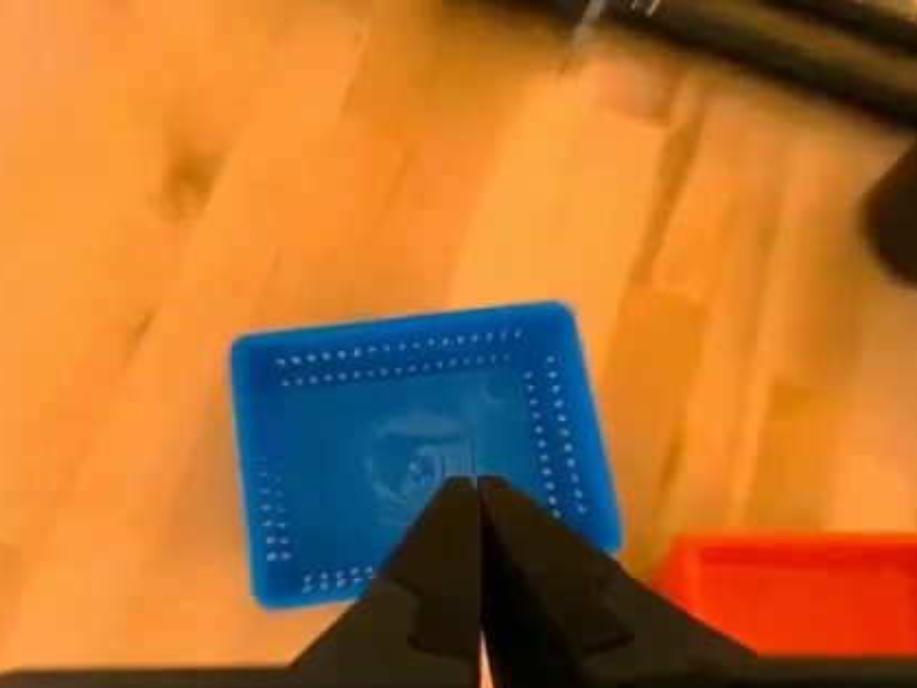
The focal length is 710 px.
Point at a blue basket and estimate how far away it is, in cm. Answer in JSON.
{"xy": [399, 404], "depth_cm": 35.2}
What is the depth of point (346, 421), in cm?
34.8
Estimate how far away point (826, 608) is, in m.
0.352
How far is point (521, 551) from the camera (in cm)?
7.8
